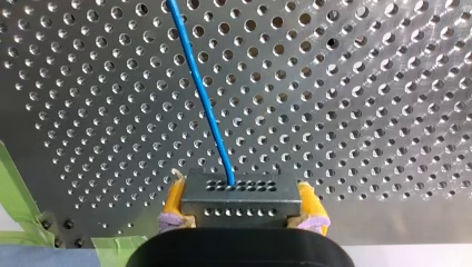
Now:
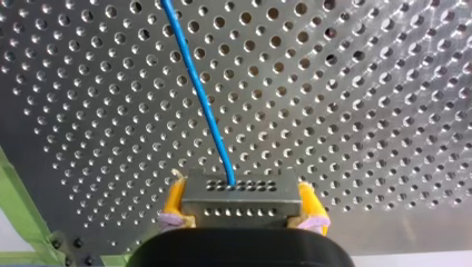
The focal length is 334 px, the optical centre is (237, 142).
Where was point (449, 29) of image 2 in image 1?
[453, 16]
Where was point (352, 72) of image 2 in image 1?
[353, 58]
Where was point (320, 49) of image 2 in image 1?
[321, 32]
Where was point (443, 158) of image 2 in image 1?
[440, 149]
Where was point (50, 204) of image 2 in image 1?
[41, 183]
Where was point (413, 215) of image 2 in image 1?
[407, 206]
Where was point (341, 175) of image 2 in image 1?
[336, 163]
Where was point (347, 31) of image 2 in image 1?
[350, 15]
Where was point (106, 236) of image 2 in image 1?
[97, 218]
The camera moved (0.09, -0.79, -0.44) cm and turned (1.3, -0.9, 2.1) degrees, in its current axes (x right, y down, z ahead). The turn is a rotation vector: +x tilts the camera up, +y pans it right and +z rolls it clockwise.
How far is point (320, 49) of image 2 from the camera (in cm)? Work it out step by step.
Same point in image 1: (321, 32)
Lens distortion: small
Corrected for the turn = (321, 32) rotated by (-1.3, 0.9, -2.1) degrees = (322, 37)
Disparity in y = 37 - 49 = -12 px
Pixels from centre = 37 - 142 = -105 px
Depth = (focal length · move down - pixels from centre · move ahead) / disparity = (334 · (-0.79) - (-105) · (-0.44)) / (-12) = (-263.86 - 46.2) / (-12) = -310.06 / (-12) = 25.8 cm
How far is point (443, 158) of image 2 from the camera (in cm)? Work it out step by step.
Same point in image 1: (440, 149)
Lens distortion: small
Corrected for the turn = (440, 149) rotated by (-1.3, 0.9, -2.1) degrees = (448, 149)
Disparity in y = 149 - 158 = -9 px, too small to triangulate
Depth ≈ 29.2 cm
